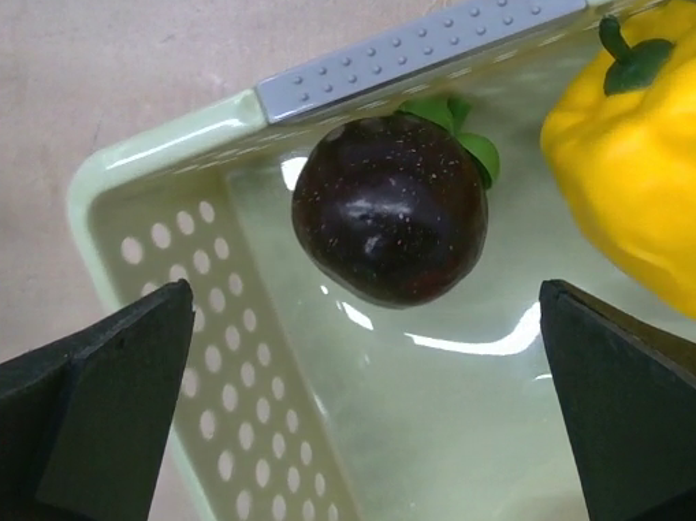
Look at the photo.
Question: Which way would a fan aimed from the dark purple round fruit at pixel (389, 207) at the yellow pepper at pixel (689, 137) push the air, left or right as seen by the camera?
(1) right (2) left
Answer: (1)

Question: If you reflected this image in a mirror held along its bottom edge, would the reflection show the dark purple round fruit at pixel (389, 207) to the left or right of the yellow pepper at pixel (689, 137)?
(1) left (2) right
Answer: (1)

